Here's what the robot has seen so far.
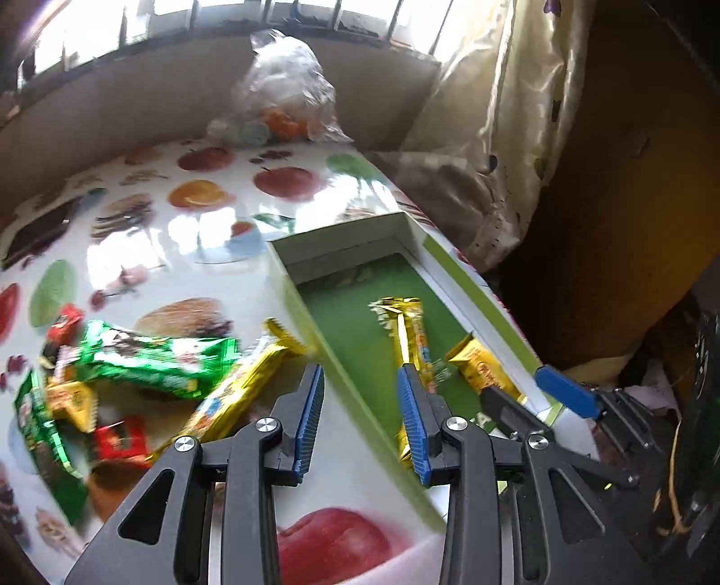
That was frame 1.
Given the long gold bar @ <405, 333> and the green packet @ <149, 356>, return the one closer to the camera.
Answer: The green packet, it seems.
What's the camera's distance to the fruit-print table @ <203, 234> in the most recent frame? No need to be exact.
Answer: It's about 10 inches away.
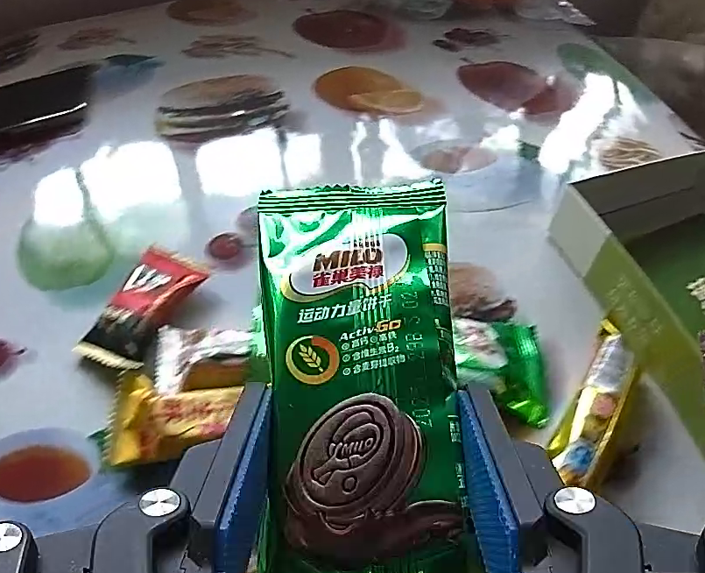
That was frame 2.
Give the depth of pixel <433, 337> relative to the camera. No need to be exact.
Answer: Around 5 inches.
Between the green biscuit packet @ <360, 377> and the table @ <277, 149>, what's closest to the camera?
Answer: The green biscuit packet is the nearer one.
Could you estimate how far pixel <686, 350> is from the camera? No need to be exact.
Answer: That's 8 inches.
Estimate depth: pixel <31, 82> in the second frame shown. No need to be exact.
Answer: 14 inches, roughly.
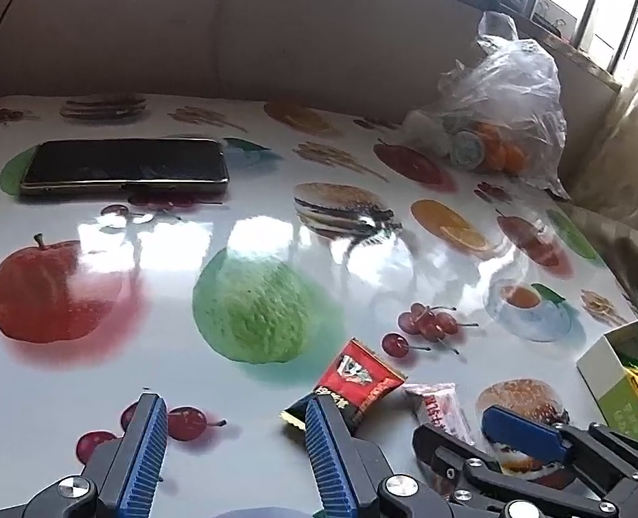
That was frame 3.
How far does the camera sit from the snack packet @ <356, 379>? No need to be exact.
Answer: Maybe 8 inches.
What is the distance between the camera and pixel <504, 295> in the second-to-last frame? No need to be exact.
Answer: 10 inches, roughly.
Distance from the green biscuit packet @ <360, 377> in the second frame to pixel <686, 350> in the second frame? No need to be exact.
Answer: roughly 7 inches
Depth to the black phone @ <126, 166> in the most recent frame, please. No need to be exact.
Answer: The depth is 12 inches.
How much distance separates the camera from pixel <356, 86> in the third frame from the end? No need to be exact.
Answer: Somewhere near 19 inches.
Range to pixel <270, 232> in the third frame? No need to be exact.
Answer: About 12 inches from the camera.
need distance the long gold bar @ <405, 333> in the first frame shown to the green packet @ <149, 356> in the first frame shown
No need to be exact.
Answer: Roughly 7 inches in a straight line.
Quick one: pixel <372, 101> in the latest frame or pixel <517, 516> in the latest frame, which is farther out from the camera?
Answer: Pixel <372, 101> in the latest frame, it's more distant.
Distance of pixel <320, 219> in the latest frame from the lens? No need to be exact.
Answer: Maybe 13 inches.
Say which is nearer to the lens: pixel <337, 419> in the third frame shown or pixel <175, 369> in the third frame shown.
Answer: Pixel <337, 419> in the third frame shown, it seems.
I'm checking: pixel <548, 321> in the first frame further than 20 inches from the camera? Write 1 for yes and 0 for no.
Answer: 1
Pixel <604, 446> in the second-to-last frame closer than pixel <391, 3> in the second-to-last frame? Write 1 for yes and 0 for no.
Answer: 1
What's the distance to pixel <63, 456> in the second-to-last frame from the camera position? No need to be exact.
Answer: 8 inches, roughly.
